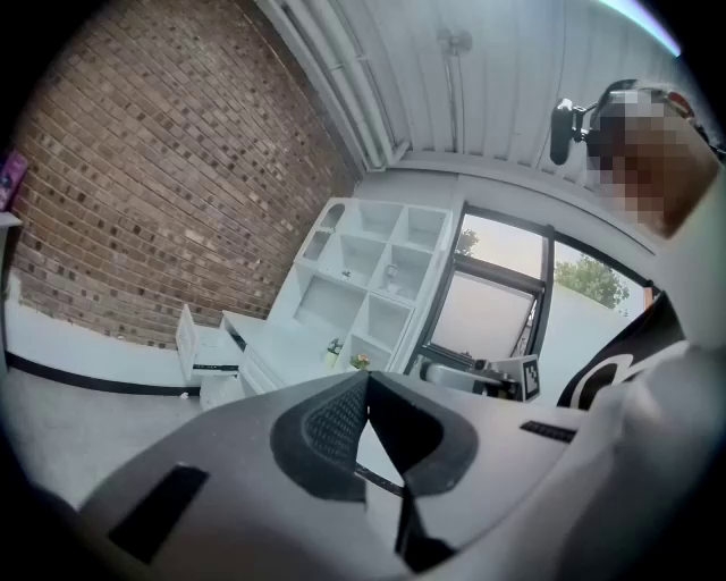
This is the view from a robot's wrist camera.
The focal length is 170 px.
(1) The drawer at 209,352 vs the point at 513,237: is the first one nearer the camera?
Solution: Yep
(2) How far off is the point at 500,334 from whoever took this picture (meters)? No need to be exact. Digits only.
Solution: 1.20
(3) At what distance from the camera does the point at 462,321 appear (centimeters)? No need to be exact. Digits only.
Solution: 133
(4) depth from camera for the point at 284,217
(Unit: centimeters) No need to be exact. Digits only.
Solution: 121
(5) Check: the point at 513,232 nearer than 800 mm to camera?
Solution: Nope
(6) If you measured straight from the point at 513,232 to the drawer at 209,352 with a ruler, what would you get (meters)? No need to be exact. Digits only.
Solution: 2.42
